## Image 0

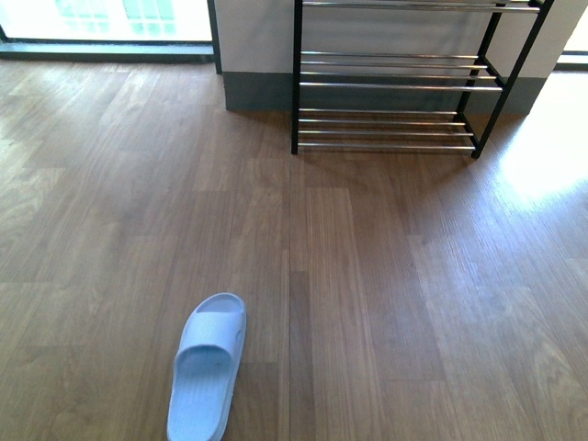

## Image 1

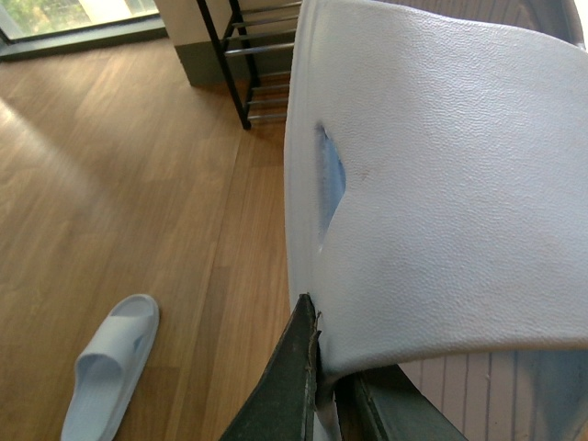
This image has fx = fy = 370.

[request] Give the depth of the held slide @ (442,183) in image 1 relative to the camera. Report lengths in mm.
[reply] 65
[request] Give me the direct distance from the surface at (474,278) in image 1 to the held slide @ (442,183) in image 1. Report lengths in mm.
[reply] 17
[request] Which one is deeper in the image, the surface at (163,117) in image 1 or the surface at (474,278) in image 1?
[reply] surface at (163,117) in image 1
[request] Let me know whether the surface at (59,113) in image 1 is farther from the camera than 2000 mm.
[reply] no
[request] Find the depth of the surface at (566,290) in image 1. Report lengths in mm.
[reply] 57
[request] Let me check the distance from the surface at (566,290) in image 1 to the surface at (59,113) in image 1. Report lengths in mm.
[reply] 1363
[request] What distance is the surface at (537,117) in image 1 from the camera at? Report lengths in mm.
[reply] 71
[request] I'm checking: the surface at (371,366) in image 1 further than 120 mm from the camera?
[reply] no
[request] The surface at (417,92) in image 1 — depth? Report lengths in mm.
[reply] 73
